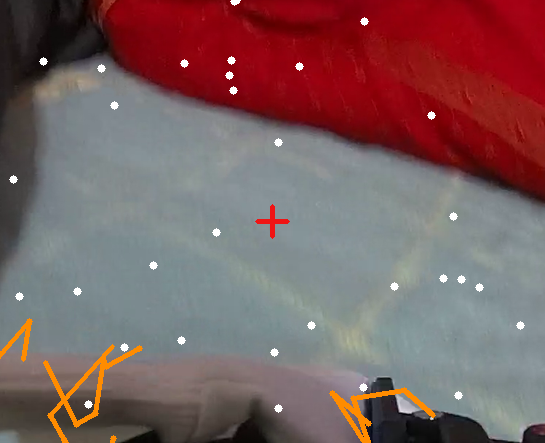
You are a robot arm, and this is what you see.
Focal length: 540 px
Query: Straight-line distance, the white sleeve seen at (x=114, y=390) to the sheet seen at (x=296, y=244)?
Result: 25.2 centimetres
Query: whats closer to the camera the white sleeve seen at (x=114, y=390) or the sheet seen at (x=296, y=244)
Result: The white sleeve
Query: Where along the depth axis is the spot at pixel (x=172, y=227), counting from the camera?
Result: 33.2 centimetres
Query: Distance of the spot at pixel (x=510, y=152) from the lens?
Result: 43.9 centimetres
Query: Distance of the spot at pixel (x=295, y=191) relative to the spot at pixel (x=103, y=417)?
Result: 31.3 centimetres
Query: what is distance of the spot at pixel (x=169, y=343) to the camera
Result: 25.2 centimetres
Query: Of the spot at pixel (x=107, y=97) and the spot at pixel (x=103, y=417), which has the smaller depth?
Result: The spot at pixel (x=103, y=417)
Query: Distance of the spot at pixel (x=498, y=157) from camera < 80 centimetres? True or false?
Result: True
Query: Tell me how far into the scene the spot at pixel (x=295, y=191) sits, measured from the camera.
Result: 40.0 centimetres
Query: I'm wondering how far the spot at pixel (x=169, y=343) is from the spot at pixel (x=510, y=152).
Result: 33.7 centimetres
